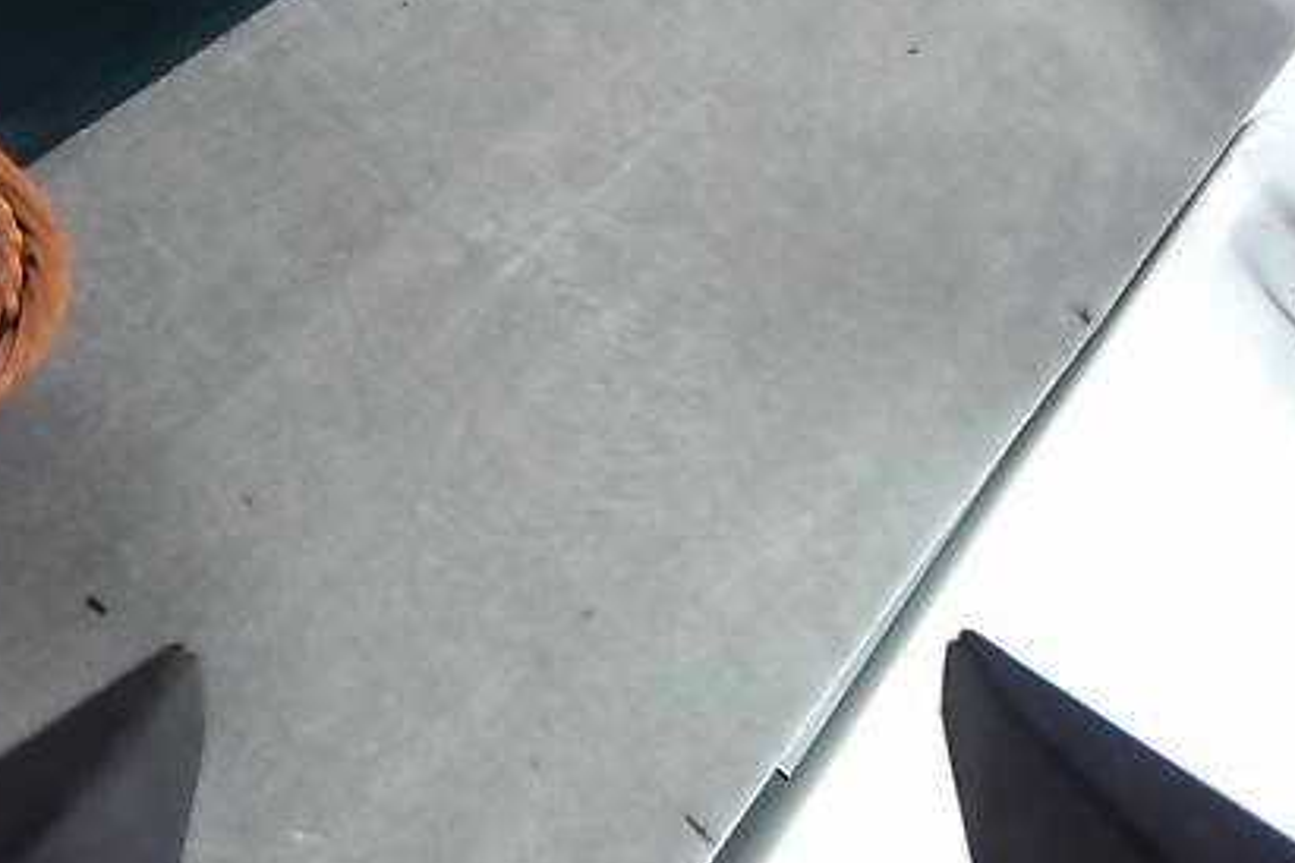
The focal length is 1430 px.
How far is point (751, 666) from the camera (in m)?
0.387
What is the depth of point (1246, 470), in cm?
46.8
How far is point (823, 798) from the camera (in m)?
0.379
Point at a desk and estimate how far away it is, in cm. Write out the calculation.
Position in the image: (590, 275)
Edges: (220, 45), (916, 560)
Apparent size = sqrt((916 - 220)^2 + (560 - 45)^2) = 866 px
Physical size: about 25.0 cm
Depth = focal length * physical size / apparent size = 1430 * 25.0 / 866 = 41.3 cm
